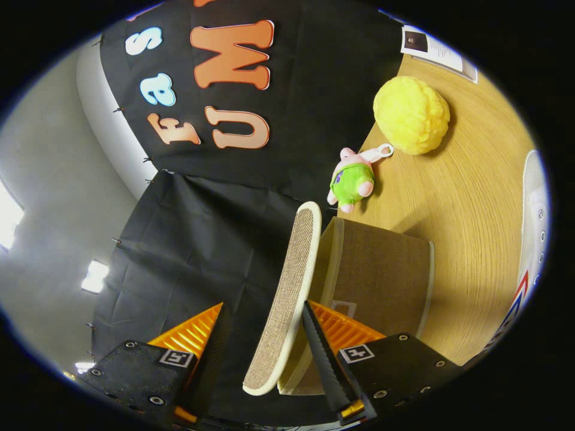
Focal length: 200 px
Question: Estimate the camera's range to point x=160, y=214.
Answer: 1.120 meters

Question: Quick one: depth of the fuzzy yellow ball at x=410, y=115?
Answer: 0.201 meters

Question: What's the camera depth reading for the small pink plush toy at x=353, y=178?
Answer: 0.470 meters

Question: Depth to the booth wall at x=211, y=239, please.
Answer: 1.042 meters

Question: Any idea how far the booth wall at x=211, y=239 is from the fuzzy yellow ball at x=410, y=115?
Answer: 1.086 meters

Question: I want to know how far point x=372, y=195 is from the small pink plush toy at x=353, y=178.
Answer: 0.097 meters

